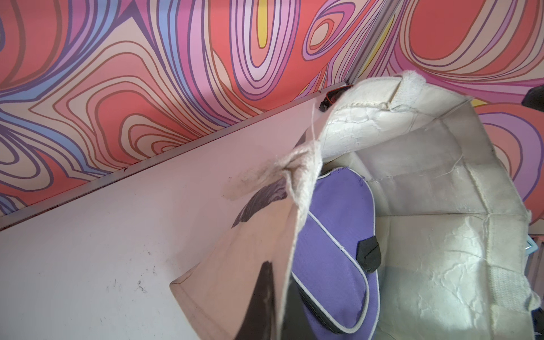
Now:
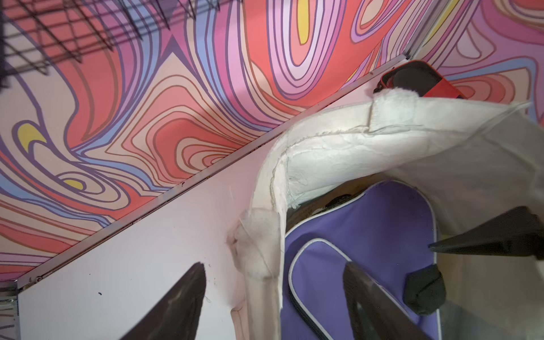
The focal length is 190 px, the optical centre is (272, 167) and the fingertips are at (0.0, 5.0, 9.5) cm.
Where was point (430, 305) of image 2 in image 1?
[373, 265]
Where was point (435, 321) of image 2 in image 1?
[375, 277]
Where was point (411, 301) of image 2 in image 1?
[361, 262]
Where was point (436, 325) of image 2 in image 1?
[375, 279]
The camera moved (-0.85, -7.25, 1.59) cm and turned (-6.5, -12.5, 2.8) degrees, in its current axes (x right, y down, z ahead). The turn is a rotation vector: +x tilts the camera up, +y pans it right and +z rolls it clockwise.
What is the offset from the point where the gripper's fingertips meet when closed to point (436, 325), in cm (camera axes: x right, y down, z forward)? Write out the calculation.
In image 1: (375, 279)
Lens distortion: small
Without the rotation = (375, 279) rotated by (6.5, 12.5, -2.8) degrees = (434, 260)
Parallax in y = 260 − 325 = -65 px
Pixels from centre = 260 − 167 = 93 px
Depth = (focal length × move down − pixels from centre × move ahead) / parallax = (190 × (-7.25) − 93 × 1.59) / (-65) = (-1377.5 − 147.87) / (-65) = -1525.37 / (-65) = 23.5 cm
Right of the camera ≈ 20.2 cm
Down from the camera ≈ 18.4 cm
Offset = (right, down, depth) − fingertips = (20.2, 18.4, 23.5) − (0.0, 5.0, 9.5) = (20.2, 13.4, 14.0) cm
Between the fingers? no
